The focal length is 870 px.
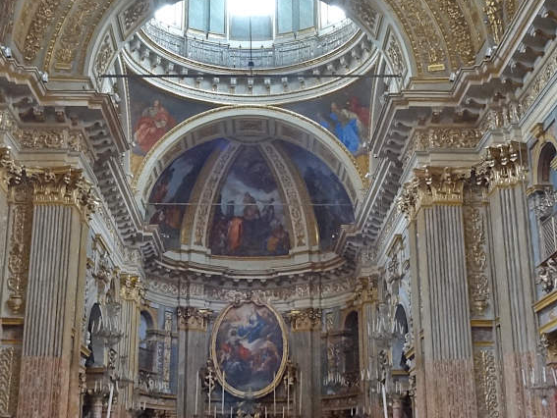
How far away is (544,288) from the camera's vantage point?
1556 cm

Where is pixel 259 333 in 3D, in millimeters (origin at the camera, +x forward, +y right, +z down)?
(32295, -708, 4605)

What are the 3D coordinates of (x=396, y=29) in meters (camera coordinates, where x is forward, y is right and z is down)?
(19.73, 2.65, -4.04)

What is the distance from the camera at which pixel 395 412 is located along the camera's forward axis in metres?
23.7

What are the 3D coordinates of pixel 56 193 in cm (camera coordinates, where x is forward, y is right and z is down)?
(1835, -473, -33)

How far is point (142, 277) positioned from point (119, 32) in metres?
10.6

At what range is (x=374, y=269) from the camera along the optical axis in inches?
1113

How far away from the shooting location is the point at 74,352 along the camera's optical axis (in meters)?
17.9

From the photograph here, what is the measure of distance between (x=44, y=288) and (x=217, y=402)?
14670mm

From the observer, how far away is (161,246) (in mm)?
30472

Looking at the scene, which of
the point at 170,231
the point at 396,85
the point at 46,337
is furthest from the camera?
the point at 170,231

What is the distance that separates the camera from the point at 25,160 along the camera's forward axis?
60.9 feet

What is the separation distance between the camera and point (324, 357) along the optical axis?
1245 inches

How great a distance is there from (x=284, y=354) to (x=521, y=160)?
16633mm

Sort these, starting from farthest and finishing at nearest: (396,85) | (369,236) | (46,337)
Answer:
1. (369,236)
2. (396,85)
3. (46,337)

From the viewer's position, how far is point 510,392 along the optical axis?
1631 centimetres

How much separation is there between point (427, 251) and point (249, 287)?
15416mm

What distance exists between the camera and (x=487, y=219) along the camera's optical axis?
18175 millimetres

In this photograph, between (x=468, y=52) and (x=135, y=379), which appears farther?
(x=135, y=379)

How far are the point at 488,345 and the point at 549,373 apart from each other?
8.18ft

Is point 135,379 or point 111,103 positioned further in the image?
point 135,379

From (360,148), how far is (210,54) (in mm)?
6423
